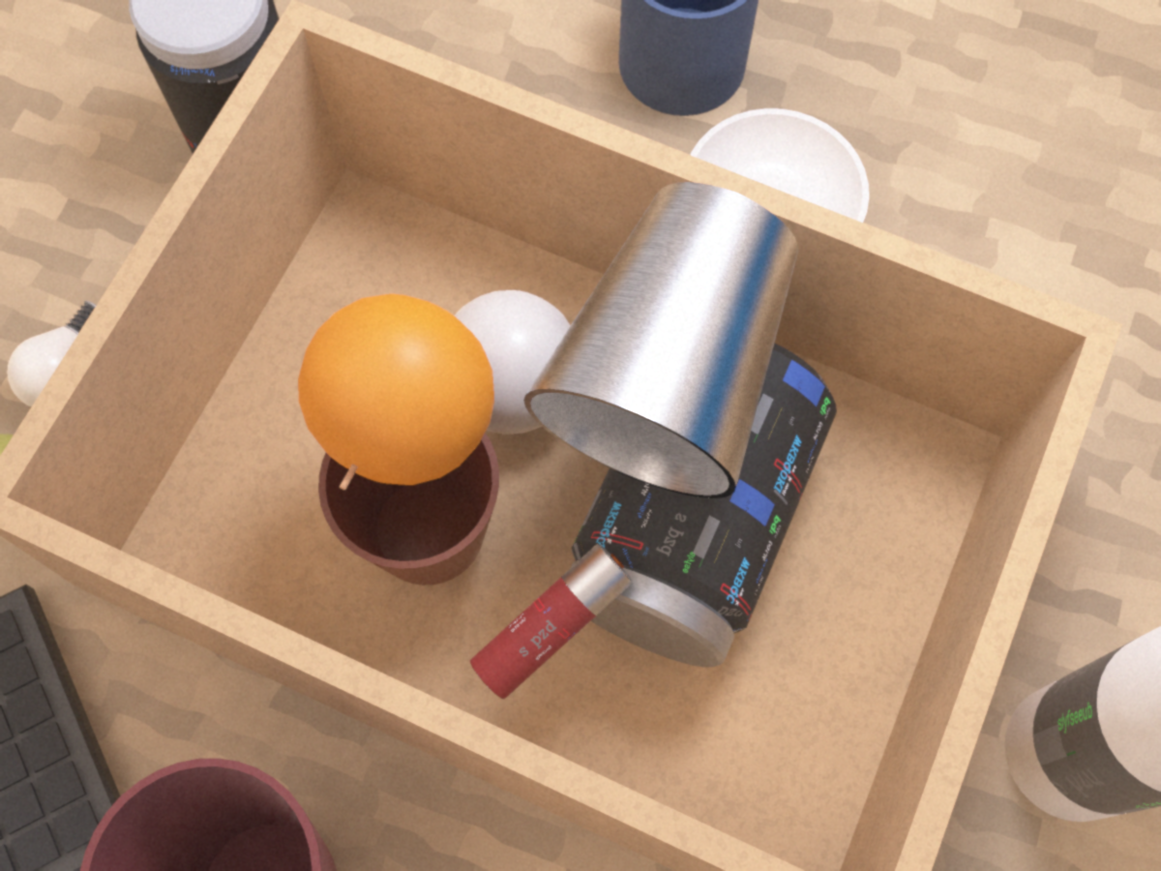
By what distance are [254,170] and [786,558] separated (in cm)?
30.0

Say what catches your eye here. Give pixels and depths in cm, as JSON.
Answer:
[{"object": "battery", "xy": [550, 621], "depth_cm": 52.9}]

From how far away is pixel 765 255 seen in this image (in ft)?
1.69

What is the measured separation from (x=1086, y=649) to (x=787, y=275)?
0.783 feet

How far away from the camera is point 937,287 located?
0.56 meters

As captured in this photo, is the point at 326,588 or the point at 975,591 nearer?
the point at 975,591

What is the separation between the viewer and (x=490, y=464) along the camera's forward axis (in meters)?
0.57

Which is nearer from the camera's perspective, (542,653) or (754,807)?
(542,653)

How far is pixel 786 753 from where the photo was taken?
1.967ft

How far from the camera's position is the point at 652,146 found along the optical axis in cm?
57.1

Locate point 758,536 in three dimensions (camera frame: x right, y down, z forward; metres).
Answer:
(0.074, 0.042, 0.562)

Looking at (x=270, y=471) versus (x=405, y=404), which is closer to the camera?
(x=405, y=404)

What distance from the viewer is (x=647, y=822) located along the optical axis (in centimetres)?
47.7

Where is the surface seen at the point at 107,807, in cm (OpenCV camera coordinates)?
(-20.4, 16.0, 58.1)

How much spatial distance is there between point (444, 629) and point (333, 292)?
18.2 cm

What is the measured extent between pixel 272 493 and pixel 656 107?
28.4 cm

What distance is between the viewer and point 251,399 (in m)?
0.66

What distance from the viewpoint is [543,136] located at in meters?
0.59
